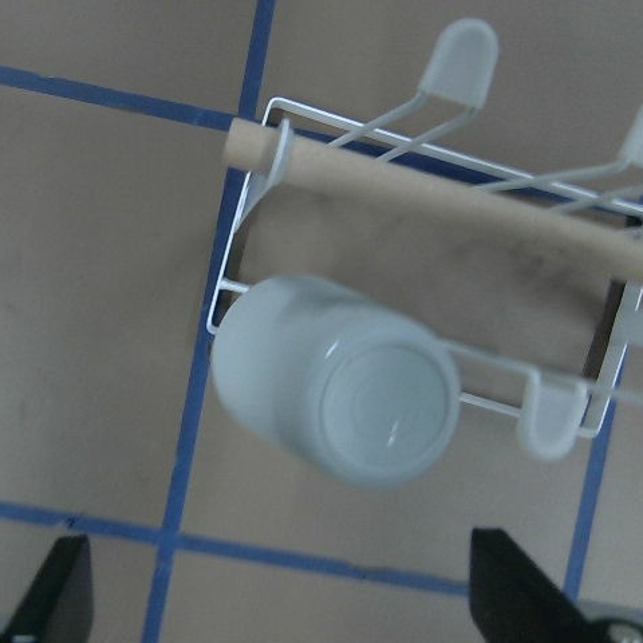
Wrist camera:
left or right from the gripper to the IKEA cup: right
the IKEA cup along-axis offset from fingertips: 3.7 cm
